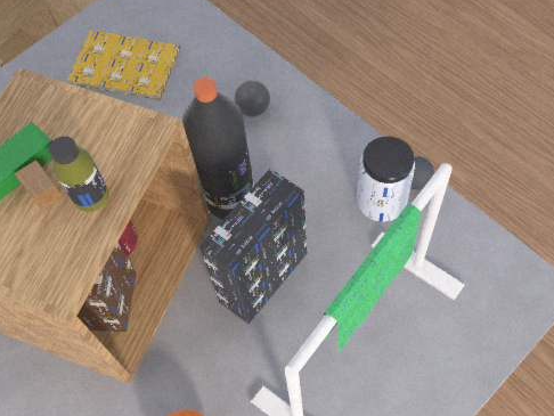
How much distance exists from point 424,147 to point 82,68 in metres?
1.117

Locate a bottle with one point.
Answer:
[78,174]

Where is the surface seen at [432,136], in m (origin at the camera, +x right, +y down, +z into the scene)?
(0.470, -0.217, 2.175)

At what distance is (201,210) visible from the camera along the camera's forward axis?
3.911ft

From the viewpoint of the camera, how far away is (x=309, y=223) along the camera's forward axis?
1.225 metres

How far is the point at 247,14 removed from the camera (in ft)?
7.999

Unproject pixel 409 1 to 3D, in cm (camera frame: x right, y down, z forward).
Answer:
(44.6, -69.2, 242.8)

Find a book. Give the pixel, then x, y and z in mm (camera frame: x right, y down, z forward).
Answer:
[124,65], at (-288, -270, 1392)

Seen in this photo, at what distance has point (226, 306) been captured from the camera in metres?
1.152

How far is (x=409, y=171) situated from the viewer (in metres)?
1.104

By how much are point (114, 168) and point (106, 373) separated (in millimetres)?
343

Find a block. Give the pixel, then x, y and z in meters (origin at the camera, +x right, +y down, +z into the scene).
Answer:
(8, 162), at (-0.337, -0.057, 0.924)

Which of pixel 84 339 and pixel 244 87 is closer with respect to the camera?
pixel 84 339

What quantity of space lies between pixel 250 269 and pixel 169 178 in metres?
0.223

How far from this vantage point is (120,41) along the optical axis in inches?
55.91

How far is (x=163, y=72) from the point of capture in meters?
1.379

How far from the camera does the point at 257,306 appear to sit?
44.46 inches

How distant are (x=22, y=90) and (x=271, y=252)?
0.411 m

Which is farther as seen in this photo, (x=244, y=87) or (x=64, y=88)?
(x=244, y=87)
